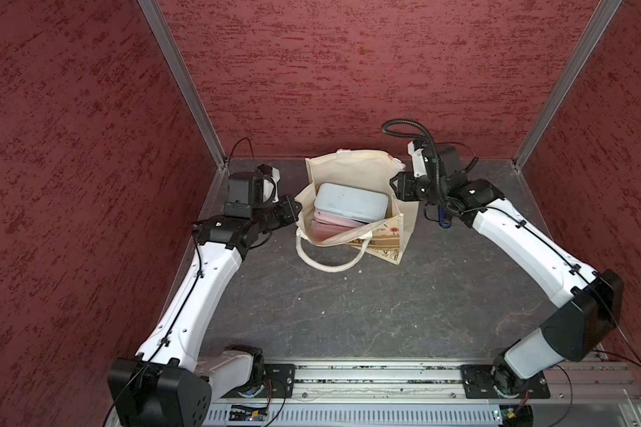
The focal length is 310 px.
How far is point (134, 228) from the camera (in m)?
0.79
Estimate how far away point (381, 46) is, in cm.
90.5
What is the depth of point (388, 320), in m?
0.85
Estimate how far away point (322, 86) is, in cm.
100.8
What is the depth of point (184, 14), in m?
0.85
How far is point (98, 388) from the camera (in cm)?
68.6
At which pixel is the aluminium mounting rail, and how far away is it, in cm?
(315, 381), 76.4 cm
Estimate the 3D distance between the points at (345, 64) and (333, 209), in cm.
44.0
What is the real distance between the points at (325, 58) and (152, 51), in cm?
47.3
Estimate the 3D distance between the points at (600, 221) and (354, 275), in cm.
70.5
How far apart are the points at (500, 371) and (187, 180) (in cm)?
103.1
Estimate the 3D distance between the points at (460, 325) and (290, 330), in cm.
45.7
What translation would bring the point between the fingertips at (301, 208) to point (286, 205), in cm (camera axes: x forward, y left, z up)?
-10.5, 1.3, 1.4
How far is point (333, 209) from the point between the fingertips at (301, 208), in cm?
12.2
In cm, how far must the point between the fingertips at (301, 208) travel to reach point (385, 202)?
24.0
